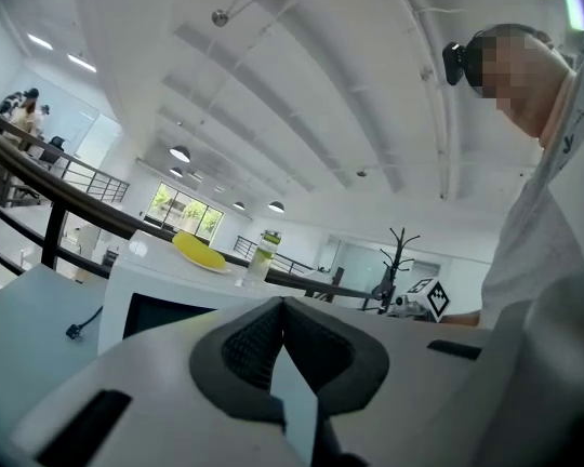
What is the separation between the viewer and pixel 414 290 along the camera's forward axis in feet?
0.99

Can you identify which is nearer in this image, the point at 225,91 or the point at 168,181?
the point at 225,91

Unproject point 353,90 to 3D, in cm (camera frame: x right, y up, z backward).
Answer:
(96.9, 212.9, -187.7)

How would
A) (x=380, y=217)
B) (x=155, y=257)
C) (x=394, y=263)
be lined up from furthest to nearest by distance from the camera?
(x=380, y=217), (x=394, y=263), (x=155, y=257)

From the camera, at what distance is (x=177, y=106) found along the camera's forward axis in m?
2.92

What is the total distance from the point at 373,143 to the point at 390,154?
0.56m

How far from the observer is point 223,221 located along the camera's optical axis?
644.8 cm

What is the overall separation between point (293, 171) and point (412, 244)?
12.951ft

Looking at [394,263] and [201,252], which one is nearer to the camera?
[201,252]

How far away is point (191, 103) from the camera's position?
2.72 meters

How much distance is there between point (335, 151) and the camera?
3.59 metres

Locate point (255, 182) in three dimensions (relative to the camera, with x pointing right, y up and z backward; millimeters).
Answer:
(-1411, 2012, -6088)

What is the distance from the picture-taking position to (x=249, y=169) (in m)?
5.25

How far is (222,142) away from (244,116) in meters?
1.47

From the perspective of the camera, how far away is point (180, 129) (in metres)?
3.69

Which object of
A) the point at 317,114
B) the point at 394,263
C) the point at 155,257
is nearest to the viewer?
the point at 155,257

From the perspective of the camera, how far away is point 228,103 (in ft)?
9.41

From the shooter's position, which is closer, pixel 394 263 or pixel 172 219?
pixel 394 263

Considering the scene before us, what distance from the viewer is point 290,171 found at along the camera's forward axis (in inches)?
196.08

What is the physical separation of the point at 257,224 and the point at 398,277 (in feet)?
18.04

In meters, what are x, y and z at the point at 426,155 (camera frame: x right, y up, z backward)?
(2.589, 1.419, -2.438)

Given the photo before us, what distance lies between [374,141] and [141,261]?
3503mm

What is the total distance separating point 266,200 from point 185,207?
132.29 inches
